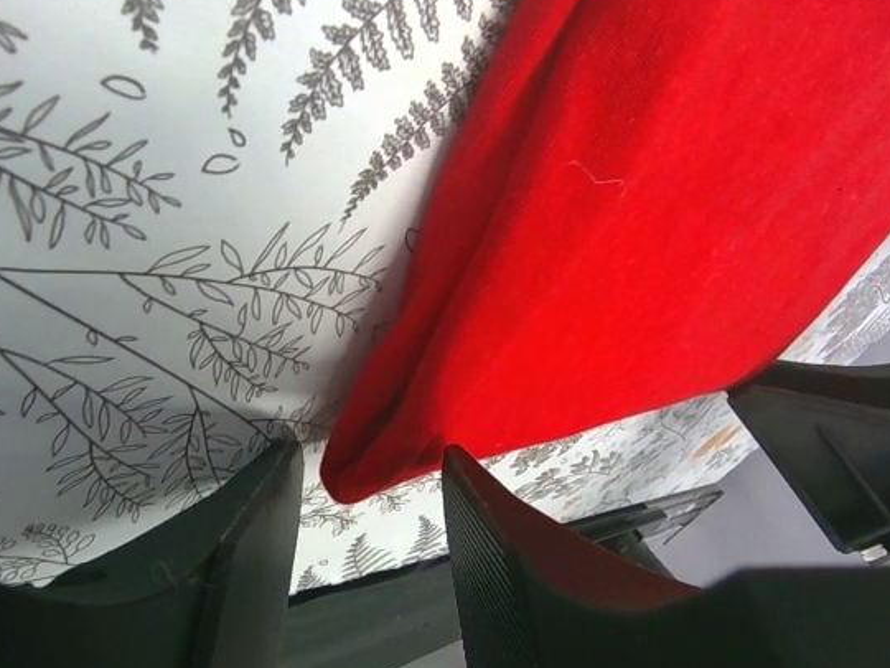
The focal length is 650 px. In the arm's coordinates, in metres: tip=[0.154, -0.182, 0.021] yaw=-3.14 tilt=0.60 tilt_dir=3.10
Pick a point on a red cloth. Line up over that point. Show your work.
Red cloth: pixel (678, 164)
Going straight down, the gripper lands at: (365, 455)
Error right in the picture ≈ 0.082 m
Error up in the picture ≈ 0.048 m
Picture right, in the arm's axes = (cos(yaw), sin(yaw)) = (cos(-3.14), sin(-3.14)) = (-1.000, -0.002)
Picture up, in the arm's axes = (-sin(yaw), cos(yaw)) = (0.002, -1.000)
Move = error right × picture right + error up × picture up = 0.082 × (-1.000, -0.002) + 0.048 × (0.002, -1.000) = (-0.082, -0.048) m
Goal = tip + move = (0.154, -0.182) + (-0.082, -0.048) = (0.072, -0.230) m
Length of the move = √((-0.082)² + (-0.048)²) = 0.095 m
Already lined up (within 0.02 m)? 0.095 ≥ 0.02, so no
